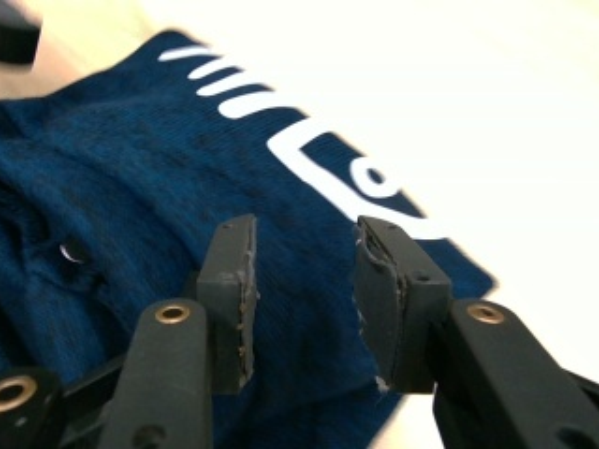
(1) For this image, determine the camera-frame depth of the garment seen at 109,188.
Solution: The garment seen at 109,188 has a depth from the camera of 12.5 centimetres.
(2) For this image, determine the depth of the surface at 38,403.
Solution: The surface at 38,403 has a depth from the camera of 5.2 centimetres.
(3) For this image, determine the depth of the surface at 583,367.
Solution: The surface at 583,367 has a depth from the camera of 17.6 centimetres.
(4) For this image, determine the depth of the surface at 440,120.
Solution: The surface at 440,120 has a depth from the camera of 24.2 centimetres.
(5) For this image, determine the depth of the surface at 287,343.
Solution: The surface at 287,343 has a depth from the camera of 11.9 centimetres.
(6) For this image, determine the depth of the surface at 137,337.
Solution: The surface at 137,337 has a depth from the camera of 6.0 centimetres.
